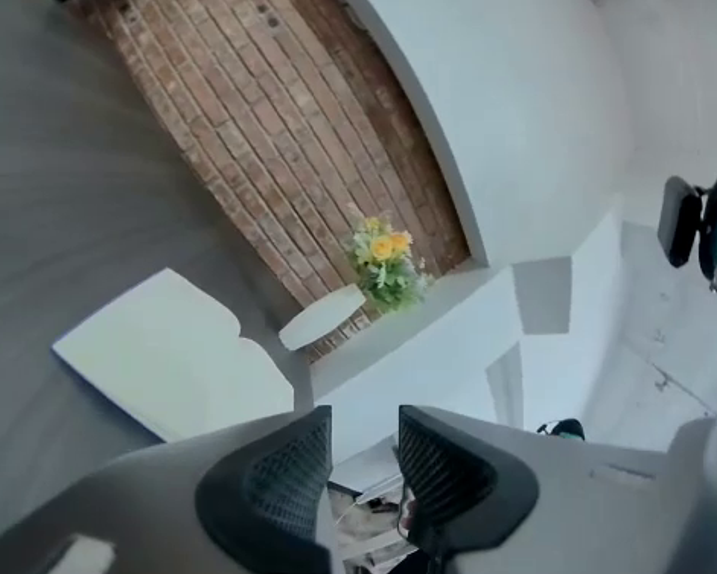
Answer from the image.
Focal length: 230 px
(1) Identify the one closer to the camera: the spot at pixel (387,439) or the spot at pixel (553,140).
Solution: spot at pixel (553,140)
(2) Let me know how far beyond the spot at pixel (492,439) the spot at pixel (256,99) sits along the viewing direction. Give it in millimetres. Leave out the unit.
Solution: 476
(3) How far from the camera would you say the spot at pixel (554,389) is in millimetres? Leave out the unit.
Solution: 1362
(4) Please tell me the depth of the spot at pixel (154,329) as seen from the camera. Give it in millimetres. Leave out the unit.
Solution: 201
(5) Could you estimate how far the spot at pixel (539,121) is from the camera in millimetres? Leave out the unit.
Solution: 622
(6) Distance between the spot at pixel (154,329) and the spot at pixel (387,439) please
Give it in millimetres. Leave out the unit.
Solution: 1381
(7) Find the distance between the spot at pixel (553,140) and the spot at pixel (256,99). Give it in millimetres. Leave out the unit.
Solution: 1071
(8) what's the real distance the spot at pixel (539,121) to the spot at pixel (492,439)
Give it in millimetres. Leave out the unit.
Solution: 1085
